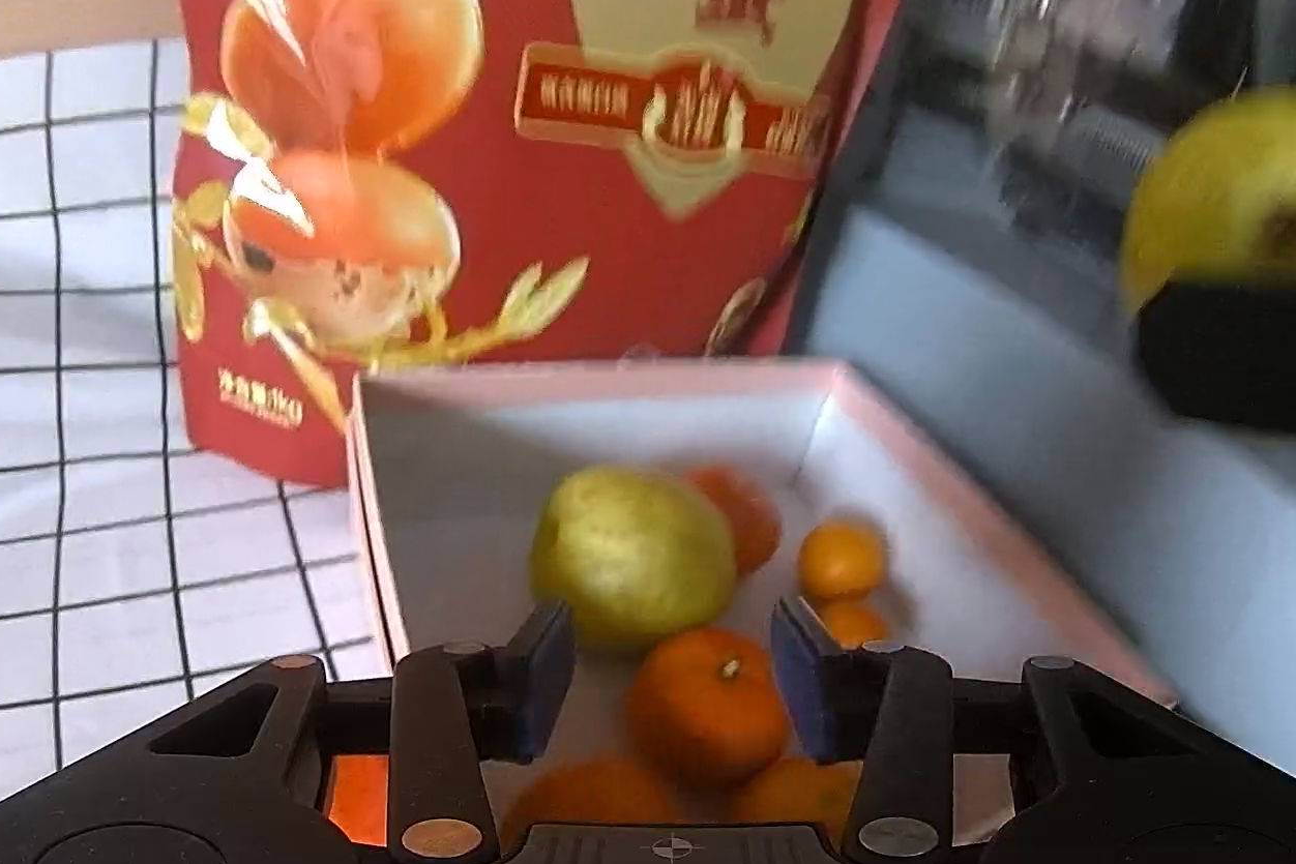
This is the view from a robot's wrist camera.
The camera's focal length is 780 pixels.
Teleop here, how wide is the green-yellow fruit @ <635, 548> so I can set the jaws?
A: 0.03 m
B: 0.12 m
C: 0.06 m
C
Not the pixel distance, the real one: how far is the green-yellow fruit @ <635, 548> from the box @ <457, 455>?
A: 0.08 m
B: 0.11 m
A
